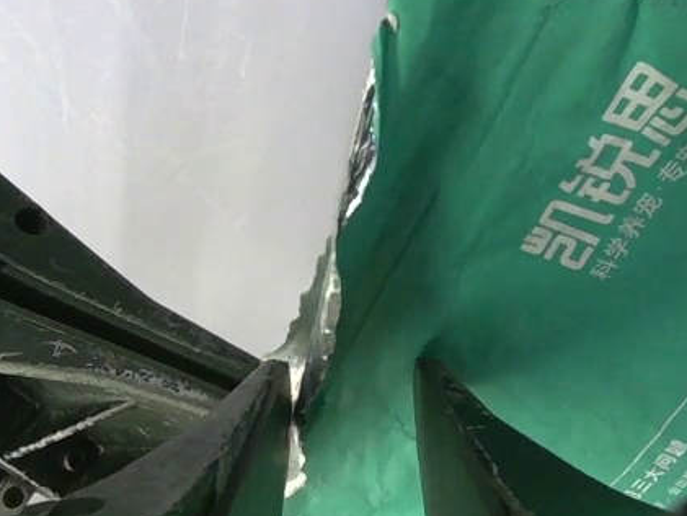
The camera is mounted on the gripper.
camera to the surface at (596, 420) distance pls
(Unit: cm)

13.1 cm

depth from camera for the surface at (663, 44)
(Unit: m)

0.097 m

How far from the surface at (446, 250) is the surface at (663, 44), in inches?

1.7 in

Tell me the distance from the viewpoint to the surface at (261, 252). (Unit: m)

0.807 m

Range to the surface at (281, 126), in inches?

30.0 in

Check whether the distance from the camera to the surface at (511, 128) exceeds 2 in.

yes

